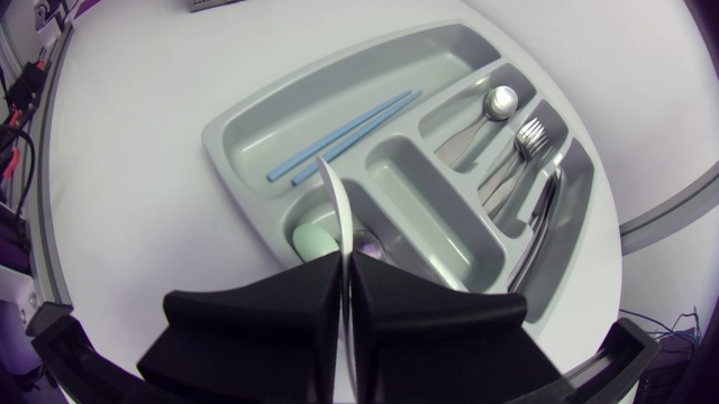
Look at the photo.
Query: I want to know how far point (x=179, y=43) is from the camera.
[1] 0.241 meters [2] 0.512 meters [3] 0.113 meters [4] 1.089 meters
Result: 1
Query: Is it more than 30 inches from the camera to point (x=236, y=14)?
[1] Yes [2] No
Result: 2
